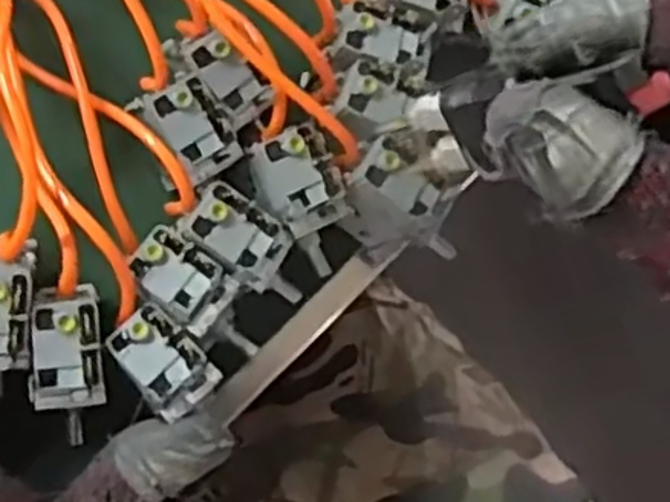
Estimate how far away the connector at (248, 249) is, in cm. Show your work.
Edge pixels: (194, 208), (303, 296)
Physical span ≈ 5.1 cm
Span in pixels = √((303 − 194)² + (296 − 208)²) = 140 px
Focal length ≈ 910 px
Distance from the camera = focal length × physical span / span in pixels = 910 × 5.1 / 140 = 33.1 cm
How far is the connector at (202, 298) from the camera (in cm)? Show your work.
Edge pixels: (136, 251), (257, 349)
Physical span ≈ 5.6 cm
Span in pixels = √((257 − 136)² + (349 − 251)²) = 156 px
Distance from the camera = focal length × physical span / span in pixels = 910 × 5.6 / 156 = 32.7 cm
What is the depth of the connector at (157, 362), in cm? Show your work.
Edge pixels: (127, 319), (196, 406)
Physical span ≈ 3.9 cm
Span in pixels = √((196 − 127)² + (406 − 319)²) = 111 px
Distance from the camera = focal length × physical span / span in pixels = 910 × 3.9 / 111 = 32.0 cm
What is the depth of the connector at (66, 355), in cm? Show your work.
Edge pixels: (78, 286), (76, 446)
Physical span ≈ 5.5 cm
Span in pixels = √((78 − 76)² + (446 − 286)²) = 160 px
Distance from the camera = focal length × physical span / span in pixels = 910 × 5.5 / 160 = 31.3 cm
